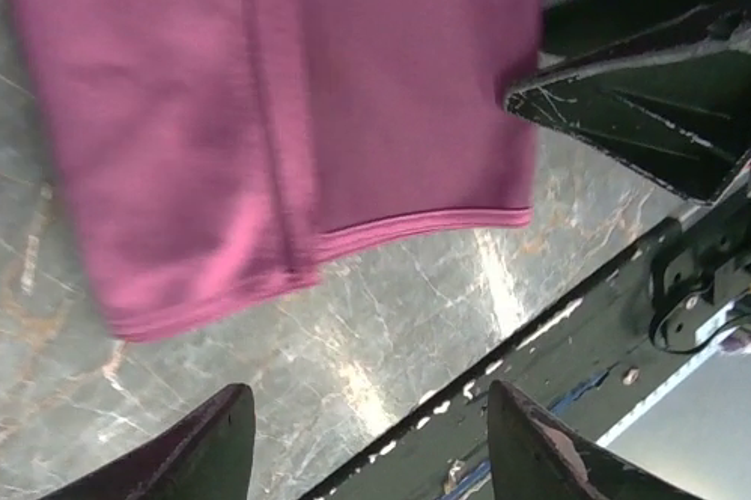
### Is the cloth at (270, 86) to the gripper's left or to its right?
Left.

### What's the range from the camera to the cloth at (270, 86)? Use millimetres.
Approx. 200 millimetres.

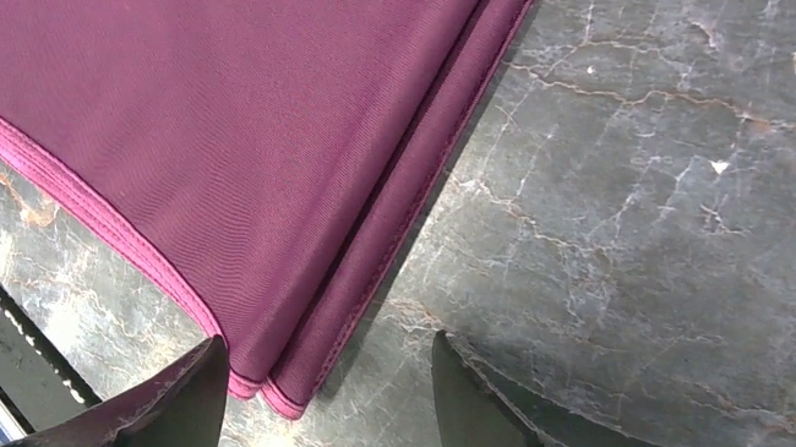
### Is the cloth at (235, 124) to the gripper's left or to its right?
Left.

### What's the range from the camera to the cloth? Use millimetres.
Approx. 183 millimetres.

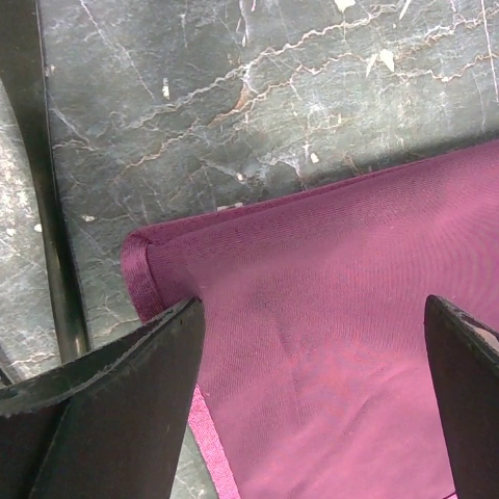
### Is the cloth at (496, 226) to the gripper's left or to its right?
Right.

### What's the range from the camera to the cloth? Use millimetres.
Approx. 203 millimetres.

